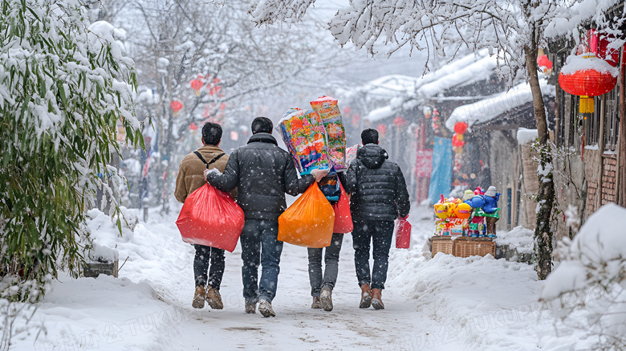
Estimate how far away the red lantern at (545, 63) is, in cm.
2454.7
